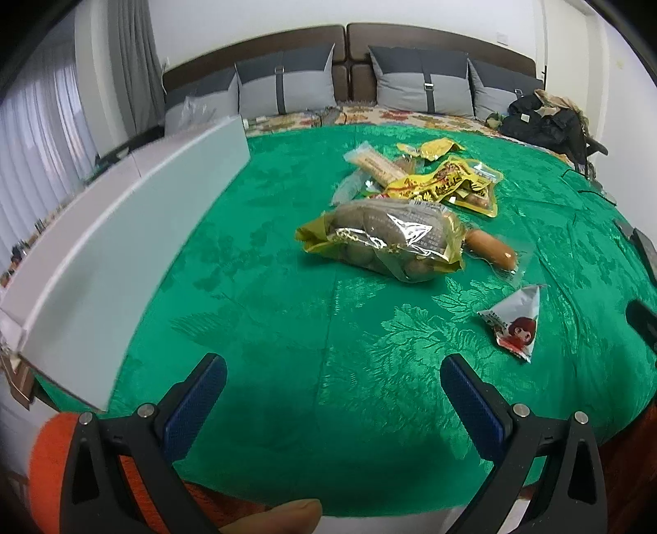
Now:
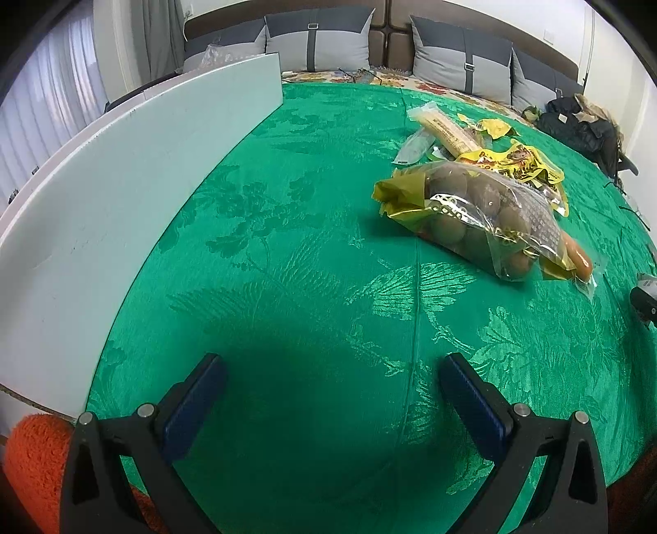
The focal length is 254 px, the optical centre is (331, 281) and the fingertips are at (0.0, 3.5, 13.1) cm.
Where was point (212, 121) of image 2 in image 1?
[191, 189]
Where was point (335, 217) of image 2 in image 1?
[280, 256]
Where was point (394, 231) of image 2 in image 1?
[321, 260]
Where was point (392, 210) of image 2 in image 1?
[310, 245]
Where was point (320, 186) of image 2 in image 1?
[272, 234]
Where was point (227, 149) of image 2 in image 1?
[206, 209]
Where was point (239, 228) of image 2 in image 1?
[215, 271]
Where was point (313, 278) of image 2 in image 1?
[263, 300]
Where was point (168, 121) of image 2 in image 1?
[159, 194]
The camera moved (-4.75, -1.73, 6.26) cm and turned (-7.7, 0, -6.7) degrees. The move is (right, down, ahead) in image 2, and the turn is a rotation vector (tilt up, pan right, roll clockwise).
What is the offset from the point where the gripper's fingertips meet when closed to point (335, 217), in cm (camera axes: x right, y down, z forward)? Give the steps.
Match in image 1: (280, 256)
Lens distortion: small
With the camera's turn undone = (280, 256) rotated by (7.7, 0, 6.7) degrees = (284, 215)
Disparity in x = 284 − 335 = -51 px
Pixels from centre = 284 − 331 = -47 px
Depth = (focal length × move right − pixels from centre × move ahead) / disparity = (254 × (-4.75) − (-47) × 6.26) / (-51) = (-1206.5 − (-294.22)) / (-51) = -912.28 / (-51) = 17.9 cm
Right of the camera = (x − centre x) × depth / focal length = (335 − 331) × 17.9 / 254 = 0.3 cm
Down from the camera = (y − centre y) × depth / focal length = (217 − 281) × 17.9 / 254 = -4.5 cm
From the fingertips = (right, down, depth) − fingertips = (0.3, -4.5, 17.9) − (0.0, 3.5, 13.1) = (0.3, -8.0, 4.8) cm
Between the fingers? no
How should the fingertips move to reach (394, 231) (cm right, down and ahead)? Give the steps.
Match in image 1: (321, 260)
Lens distortion: small
With the camera's turn undone = (321, 260) rotated by (7.7, 0, 6.7) degrees = (325, 224)
Disparity in x = 325 − 394 = -69 px
Pixels from centre = 325 − 331 = -6 px
Depth = (focal length × move right − pixels from centre × move ahead) / disparity = (254 × (-4.75) − (-6) × 6.26) / (-69) = (-1206.5 − (-37.56)) / (-69) = -1168.94 / (-69) = 16.9 cm
Right of the camera ≈ 4.3 cm
Down from the camera ≈ -3.5 cm
From the fingertips = (right, down, depth) − fingertips = (4.3, -3.5, 16.9) − (0.0, 3.5, 13.1) = (4.3, -7.0, 3.8) cm
Between the fingers? no
